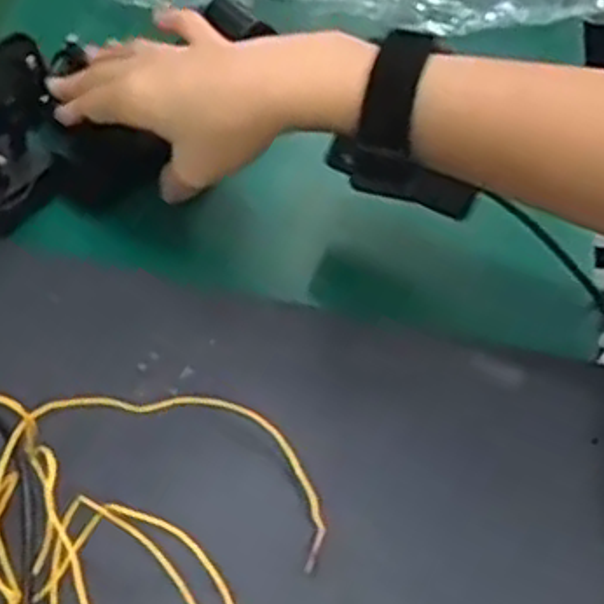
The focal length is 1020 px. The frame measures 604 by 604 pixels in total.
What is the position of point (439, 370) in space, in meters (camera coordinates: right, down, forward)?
(0.057, 0.029, 0.446)

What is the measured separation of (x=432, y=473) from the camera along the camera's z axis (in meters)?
0.406

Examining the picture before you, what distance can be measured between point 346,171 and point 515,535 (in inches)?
6.97

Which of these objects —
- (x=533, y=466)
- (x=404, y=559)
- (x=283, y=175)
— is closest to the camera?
(x=404, y=559)

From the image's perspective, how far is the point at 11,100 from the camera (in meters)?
0.507

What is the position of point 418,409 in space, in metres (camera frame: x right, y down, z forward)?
(0.047, 0.044, 0.430)

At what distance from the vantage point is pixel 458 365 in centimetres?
44.9

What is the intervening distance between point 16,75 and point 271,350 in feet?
0.673

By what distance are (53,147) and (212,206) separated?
85 millimetres

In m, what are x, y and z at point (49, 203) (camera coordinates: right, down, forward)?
(-0.125, -0.049, 0.492)

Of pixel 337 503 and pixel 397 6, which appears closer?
pixel 337 503

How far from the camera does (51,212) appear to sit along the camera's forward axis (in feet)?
1.611

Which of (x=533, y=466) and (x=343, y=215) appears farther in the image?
(x=343, y=215)

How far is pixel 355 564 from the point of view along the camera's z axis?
1.228 feet

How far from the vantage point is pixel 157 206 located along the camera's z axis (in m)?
0.504

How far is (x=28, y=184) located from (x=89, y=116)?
0.144 feet

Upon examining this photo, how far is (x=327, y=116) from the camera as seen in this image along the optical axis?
41.1 centimetres

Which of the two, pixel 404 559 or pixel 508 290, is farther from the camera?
pixel 508 290

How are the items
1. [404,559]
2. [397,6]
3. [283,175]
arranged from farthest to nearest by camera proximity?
[397,6]
[283,175]
[404,559]

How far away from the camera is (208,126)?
0.423 meters

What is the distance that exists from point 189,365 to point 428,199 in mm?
133

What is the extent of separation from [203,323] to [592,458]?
0.550 ft

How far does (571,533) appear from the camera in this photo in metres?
0.397
